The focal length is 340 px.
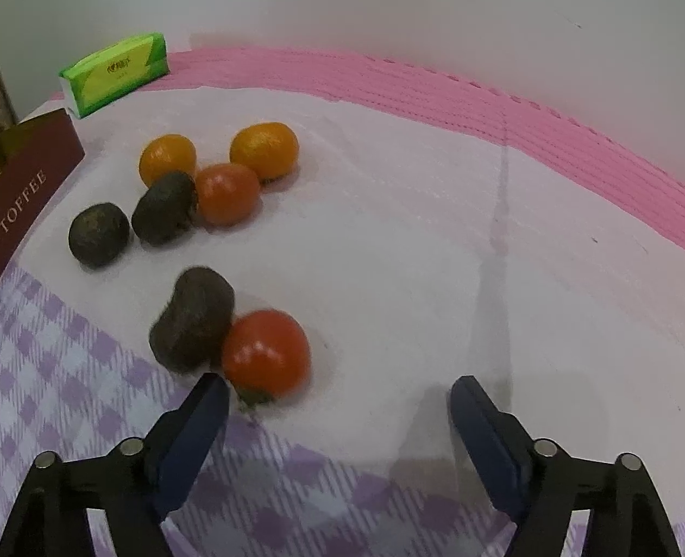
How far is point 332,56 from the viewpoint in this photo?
1.107ft

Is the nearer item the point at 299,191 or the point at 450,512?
the point at 450,512

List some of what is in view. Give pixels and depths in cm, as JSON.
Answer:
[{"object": "tomato", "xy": [265, 353], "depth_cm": 9.9}]

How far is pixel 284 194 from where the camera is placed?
18.1 centimetres

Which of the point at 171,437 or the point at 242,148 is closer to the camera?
the point at 171,437

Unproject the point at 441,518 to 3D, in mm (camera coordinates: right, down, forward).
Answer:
(35, 82, 90)

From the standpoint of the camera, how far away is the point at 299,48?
1.173 ft

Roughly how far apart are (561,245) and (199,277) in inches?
7.62

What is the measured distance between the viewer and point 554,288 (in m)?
0.152

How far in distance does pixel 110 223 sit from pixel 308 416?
13.6 cm

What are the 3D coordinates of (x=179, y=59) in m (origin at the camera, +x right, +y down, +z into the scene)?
(-0.236, -0.322, 0.370)

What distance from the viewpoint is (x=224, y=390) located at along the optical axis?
0.104 meters

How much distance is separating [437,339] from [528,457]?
2.82 inches

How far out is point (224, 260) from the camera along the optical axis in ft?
0.498

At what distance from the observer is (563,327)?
0.138 m

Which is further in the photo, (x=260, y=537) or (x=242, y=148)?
(x=242, y=148)

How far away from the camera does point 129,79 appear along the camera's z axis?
0.293m

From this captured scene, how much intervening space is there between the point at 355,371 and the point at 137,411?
8.8 cm
